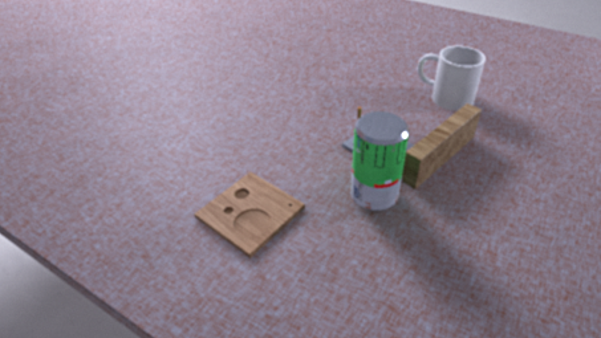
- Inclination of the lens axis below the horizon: 43°
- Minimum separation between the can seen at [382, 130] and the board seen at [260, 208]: 7cm
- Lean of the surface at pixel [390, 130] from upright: 90°
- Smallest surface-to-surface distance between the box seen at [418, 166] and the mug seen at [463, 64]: 6cm
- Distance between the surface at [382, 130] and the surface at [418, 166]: 10cm
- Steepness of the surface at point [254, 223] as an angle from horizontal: 0°
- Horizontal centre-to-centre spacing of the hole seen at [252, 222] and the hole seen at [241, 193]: 6cm
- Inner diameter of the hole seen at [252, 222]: 5cm
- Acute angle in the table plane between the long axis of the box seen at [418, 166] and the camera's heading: 48°
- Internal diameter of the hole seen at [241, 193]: 2cm
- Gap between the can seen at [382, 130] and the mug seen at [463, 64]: 22cm
